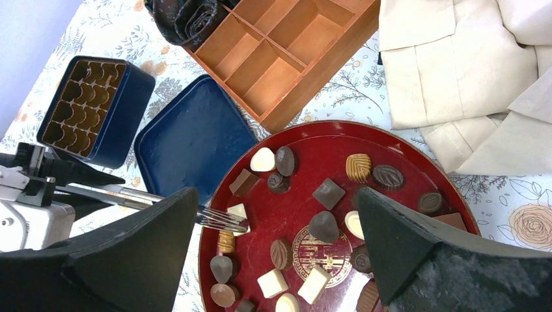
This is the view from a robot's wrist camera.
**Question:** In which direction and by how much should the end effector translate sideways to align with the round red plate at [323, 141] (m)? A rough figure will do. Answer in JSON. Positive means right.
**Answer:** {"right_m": 0.05}

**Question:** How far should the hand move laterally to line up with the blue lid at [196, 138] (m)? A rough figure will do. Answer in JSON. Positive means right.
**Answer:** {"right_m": -0.13}

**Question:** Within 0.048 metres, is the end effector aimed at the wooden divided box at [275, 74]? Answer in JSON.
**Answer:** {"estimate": false}

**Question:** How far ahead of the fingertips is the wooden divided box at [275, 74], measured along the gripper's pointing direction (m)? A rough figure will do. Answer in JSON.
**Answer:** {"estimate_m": 0.27}

